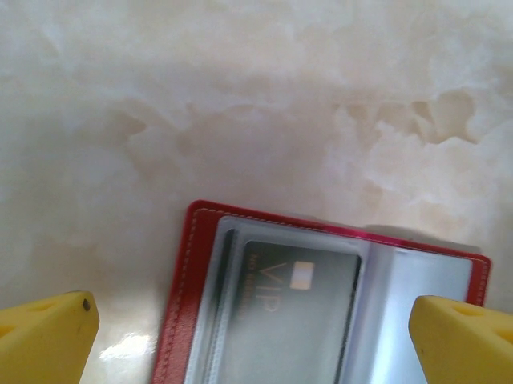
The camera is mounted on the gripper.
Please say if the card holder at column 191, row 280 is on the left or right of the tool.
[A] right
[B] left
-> [B] left
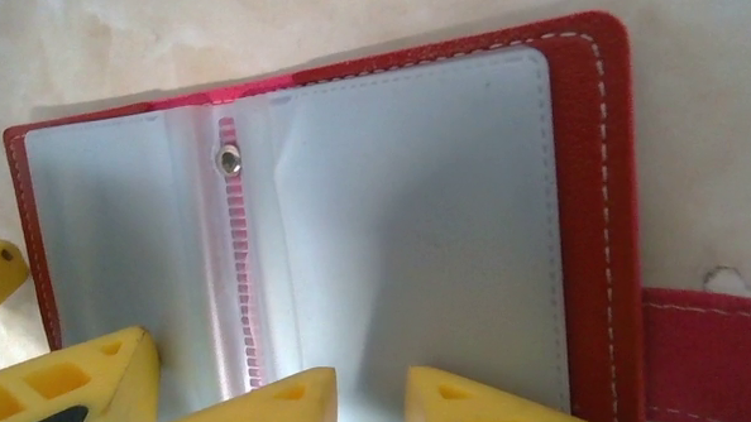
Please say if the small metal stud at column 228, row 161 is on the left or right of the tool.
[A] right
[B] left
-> [B] left
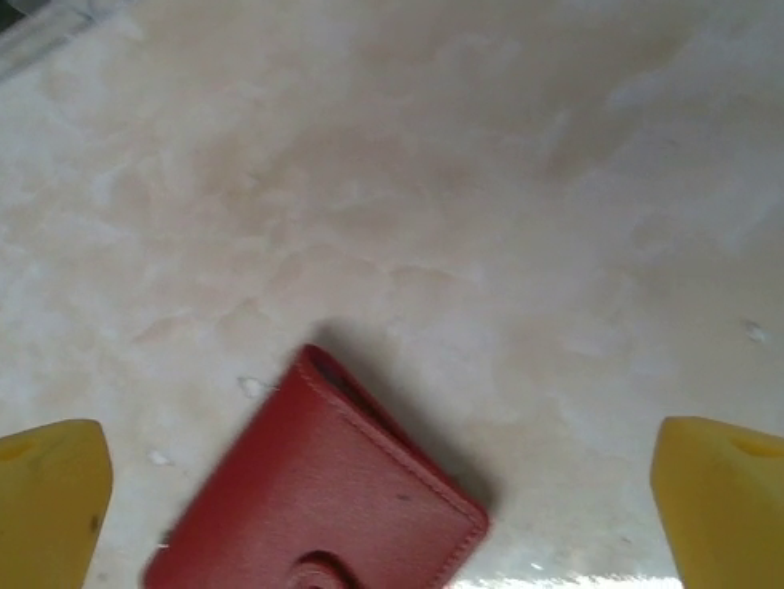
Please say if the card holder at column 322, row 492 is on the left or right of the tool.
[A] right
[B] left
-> [B] left
